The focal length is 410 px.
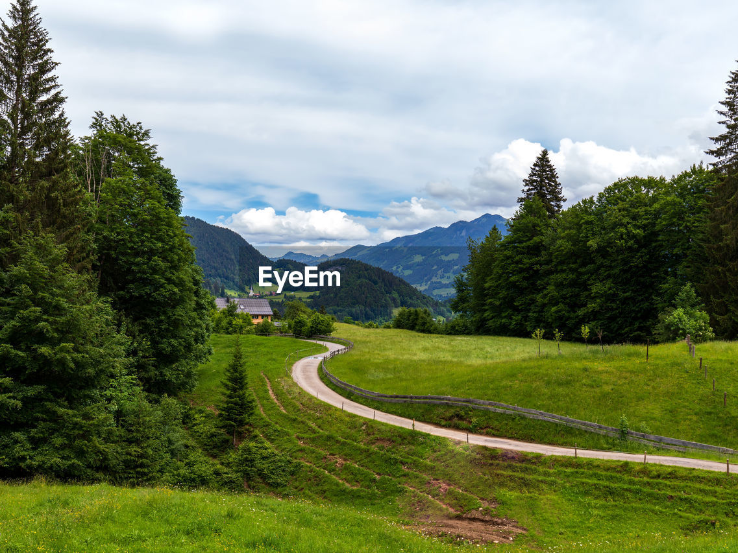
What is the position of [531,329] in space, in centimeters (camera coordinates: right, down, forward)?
(2457, 795, 6212)

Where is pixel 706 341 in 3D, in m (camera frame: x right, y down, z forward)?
(28.61, 5.57, 35.11)

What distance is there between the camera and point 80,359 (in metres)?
18.3

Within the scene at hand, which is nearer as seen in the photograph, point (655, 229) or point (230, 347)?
point (655, 229)

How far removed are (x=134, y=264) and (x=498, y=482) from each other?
29309 mm

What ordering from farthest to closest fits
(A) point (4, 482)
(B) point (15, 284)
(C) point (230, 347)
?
(C) point (230, 347) > (B) point (15, 284) > (A) point (4, 482)

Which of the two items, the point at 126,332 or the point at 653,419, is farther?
the point at 126,332

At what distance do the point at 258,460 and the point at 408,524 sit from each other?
38.3 feet

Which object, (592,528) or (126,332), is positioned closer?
(592,528)

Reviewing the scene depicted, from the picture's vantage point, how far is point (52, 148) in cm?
2343

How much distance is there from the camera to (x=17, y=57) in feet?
75.2

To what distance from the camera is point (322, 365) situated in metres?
49.4

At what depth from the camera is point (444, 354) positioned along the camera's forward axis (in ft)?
154

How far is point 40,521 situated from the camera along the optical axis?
10.8 m

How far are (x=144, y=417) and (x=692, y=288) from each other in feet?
169

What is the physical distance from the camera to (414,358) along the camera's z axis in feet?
150

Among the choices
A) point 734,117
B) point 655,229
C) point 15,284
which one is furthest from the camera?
point 655,229

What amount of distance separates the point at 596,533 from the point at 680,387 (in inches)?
592

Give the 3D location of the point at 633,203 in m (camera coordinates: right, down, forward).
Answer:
(33.52, -9.19, 52.30)

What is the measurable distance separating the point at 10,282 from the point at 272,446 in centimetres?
1949

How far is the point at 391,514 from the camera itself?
20.8 m

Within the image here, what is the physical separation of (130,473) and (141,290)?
15256mm

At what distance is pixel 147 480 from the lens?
2041 centimetres
